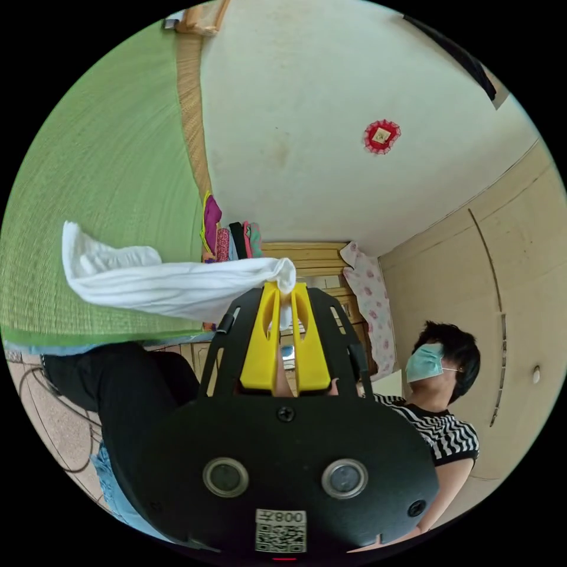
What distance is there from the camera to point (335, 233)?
2.029m

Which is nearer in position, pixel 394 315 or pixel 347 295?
pixel 347 295

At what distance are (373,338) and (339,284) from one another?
819mm

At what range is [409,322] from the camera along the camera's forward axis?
2.347 metres

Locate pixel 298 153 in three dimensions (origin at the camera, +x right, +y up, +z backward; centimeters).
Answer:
(8.2, 90.7, -89.2)

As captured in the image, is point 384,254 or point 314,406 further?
point 384,254

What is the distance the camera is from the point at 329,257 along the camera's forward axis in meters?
2.123

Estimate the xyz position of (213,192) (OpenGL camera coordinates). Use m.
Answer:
(-0.567, 0.760, -1.103)

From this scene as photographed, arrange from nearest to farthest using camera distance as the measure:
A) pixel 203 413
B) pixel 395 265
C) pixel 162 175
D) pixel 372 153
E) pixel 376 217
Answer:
pixel 203 413
pixel 162 175
pixel 372 153
pixel 376 217
pixel 395 265

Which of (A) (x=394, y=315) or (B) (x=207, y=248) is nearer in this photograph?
(B) (x=207, y=248)

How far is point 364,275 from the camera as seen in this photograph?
7.048ft

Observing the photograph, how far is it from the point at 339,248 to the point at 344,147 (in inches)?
57.28

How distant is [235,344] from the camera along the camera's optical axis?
77 mm

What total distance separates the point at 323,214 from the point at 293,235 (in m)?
0.474

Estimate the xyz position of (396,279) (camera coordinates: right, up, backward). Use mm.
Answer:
(1986, 192, -2618)

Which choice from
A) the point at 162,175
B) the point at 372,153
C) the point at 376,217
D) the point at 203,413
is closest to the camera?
the point at 203,413

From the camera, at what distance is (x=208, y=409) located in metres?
0.046

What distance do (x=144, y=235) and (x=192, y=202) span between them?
1.572ft

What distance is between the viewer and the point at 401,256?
248.9 centimetres

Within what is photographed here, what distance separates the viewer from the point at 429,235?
76.02 inches

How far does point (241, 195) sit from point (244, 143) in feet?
1.549

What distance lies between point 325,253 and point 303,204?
84.1 cm

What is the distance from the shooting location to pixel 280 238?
1996 millimetres
